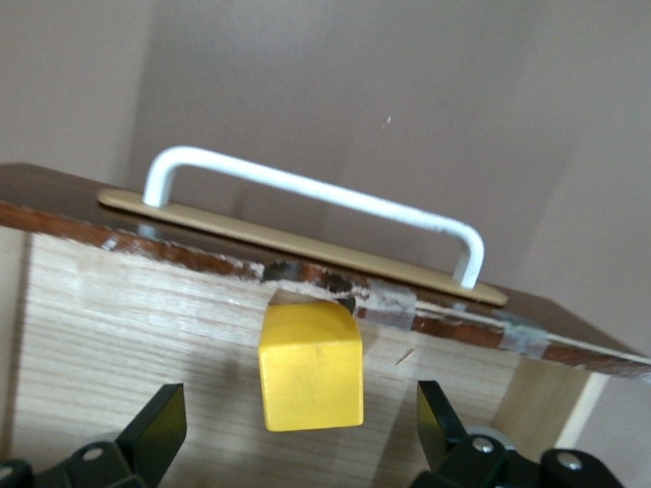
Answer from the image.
If the handle located at [177, 157] were pushed toward the right edge of the photo, would it get horizontally farther from the yellow block located at [310, 341]?
A. yes
B. no
B
With zero at the image's left edge, would a horizontal ruler reading at the handle located at [177, 157] exceed one at the yellow block located at [310, 341]?
A. no
B. yes
A
